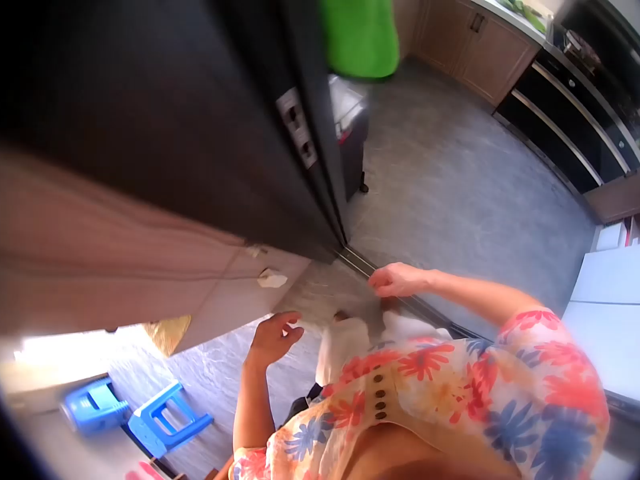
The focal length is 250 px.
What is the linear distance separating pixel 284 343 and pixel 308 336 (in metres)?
0.844

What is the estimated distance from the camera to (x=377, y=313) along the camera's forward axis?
1182 mm

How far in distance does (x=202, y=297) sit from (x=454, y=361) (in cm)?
46.4

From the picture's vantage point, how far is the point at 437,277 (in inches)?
14.74

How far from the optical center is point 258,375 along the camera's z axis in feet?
1.151

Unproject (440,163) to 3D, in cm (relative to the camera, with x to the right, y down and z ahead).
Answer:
(64.8, -41.7, 117.2)

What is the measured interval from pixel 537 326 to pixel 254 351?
0.408m

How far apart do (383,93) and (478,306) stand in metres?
1.244

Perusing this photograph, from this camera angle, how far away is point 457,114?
114.4 cm

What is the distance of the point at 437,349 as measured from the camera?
0.234 m

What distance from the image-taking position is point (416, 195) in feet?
3.955

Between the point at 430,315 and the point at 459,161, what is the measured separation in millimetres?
850

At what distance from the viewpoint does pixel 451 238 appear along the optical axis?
1.134 metres

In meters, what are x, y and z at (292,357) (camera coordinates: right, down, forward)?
(-0.150, 0.602, 1.167)

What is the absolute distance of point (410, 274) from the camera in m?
0.405

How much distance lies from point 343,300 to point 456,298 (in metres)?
0.883

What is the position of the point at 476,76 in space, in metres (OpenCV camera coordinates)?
(0.841, -0.903, 0.926)

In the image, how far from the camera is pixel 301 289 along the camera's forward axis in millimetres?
1236
